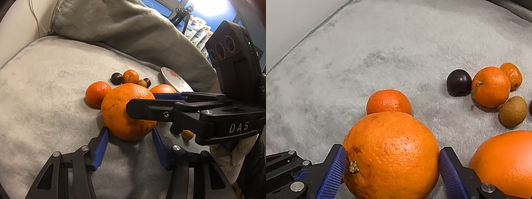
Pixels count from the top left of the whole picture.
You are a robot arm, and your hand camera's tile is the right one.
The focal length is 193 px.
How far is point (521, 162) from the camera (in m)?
0.087
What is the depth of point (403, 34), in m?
0.248
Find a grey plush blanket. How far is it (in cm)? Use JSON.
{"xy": [389, 44], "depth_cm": 24.5}
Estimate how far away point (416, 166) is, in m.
0.106
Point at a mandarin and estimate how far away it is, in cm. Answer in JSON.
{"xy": [388, 102], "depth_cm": 16.1}
